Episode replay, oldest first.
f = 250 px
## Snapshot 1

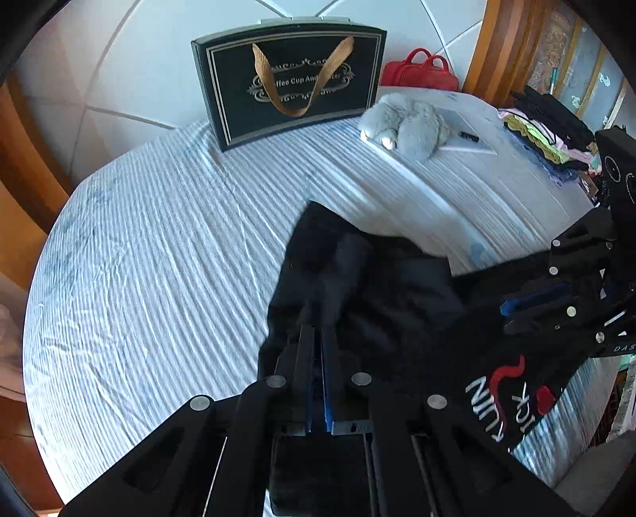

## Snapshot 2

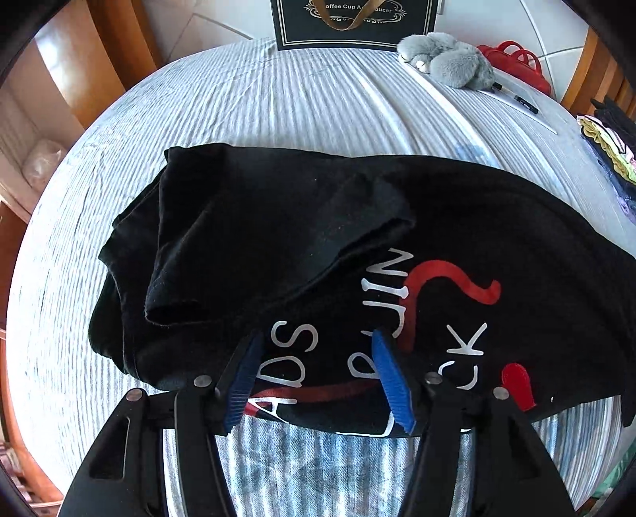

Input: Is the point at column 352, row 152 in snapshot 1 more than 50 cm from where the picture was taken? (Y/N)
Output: N.
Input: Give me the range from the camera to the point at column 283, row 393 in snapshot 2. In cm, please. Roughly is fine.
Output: The image puts the point at column 283, row 393 in snapshot 2 at a depth of 10 cm.
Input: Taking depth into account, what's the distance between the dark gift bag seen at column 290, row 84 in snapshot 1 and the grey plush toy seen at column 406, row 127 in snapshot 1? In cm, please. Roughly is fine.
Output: The direct distance between the dark gift bag seen at column 290, row 84 in snapshot 1 and the grey plush toy seen at column 406, row 127 in snapshot 1 works out to 18 cm.
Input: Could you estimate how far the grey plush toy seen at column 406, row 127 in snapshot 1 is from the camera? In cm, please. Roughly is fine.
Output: The camera's distance to the grey plush toy seen at column 406, row 127 in snapshot 1 comes out to 30 cm.
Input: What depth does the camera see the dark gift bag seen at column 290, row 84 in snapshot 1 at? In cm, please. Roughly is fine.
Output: The image puts the dark gift bag seen at column 290, row 84 in snapshot 1 at a depth of 26 cm.
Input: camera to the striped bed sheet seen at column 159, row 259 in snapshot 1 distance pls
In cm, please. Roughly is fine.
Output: Measured from the camera, the striped bed sheet seen at column 159, row 259 in snapshot 1 is 24 cm away.
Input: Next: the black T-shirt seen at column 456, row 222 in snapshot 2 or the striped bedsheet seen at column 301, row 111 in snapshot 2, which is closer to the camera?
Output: Of the two, the black T-shirt seen at column 456, row 222 in snapshot 2 and the striped bedsheet seen at column 301, row 111 in snapshot 2, the one nearest the camera is the black T-shirt.
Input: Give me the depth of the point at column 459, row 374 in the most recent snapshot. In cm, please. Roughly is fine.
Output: The estimated depth of the point at column 459, row 374 in the most recent snapshot from the camera is 10 cm.
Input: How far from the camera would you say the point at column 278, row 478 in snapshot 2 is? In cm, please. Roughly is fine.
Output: Along the camera's viewing axis, the point at column 278, row 478 in snapshot 2 is 10 cm out.
